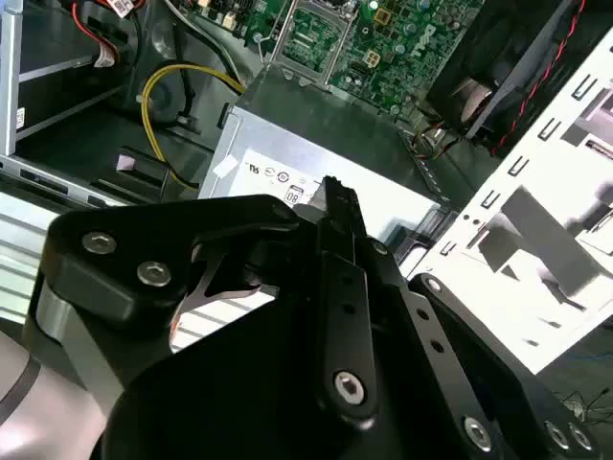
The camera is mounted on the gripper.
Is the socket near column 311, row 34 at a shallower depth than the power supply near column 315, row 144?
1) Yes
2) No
2) No
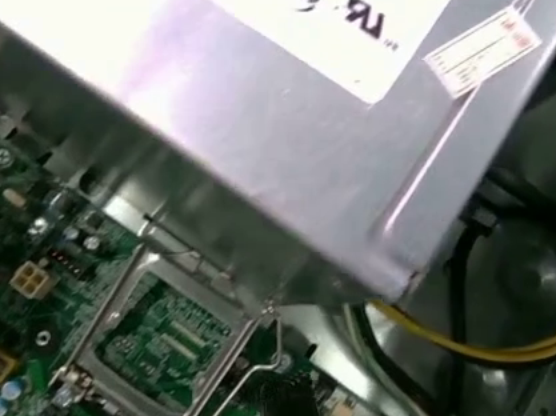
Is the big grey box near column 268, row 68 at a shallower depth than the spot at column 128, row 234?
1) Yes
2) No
1) Yes
